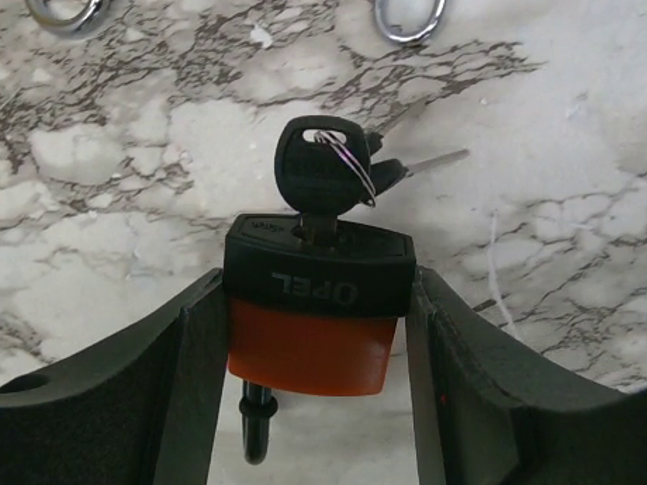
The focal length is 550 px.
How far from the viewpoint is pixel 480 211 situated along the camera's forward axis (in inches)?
6.91

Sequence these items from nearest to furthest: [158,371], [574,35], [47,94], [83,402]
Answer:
[83,402]
[158,371]
[574,35]
[47,94]

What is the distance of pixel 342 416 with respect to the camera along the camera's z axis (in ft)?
0.632

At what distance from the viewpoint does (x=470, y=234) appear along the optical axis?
6.96 inches

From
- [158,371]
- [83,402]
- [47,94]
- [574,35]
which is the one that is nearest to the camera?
[83,402]

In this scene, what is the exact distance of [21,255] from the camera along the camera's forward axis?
21.8cm

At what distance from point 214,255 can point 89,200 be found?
5.4 cm

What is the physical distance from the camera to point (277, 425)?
19.9 centimetres

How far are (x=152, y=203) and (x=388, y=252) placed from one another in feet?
0.351

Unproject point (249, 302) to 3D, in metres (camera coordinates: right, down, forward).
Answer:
(-0.017, 0.014, 0.133)

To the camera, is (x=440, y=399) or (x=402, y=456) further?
(x=402, y=456)

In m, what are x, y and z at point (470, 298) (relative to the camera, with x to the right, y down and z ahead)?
(0.048, 0.018, 0.179)

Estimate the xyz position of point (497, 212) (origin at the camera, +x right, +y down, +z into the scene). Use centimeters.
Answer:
(5.6, -1.0, 17.4)

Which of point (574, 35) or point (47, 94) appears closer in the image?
point (574, 35)

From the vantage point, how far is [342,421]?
0.193m

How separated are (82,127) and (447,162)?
136 mm

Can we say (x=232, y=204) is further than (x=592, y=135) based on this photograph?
Yes

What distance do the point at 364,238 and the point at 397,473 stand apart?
0.096m

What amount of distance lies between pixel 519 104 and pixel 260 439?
0.128 metres

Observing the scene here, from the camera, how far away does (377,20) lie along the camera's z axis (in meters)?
0.175

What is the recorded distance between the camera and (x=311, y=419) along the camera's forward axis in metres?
0.195

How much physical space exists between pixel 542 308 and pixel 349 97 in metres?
0.093

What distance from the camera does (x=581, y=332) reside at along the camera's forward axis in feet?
0.562
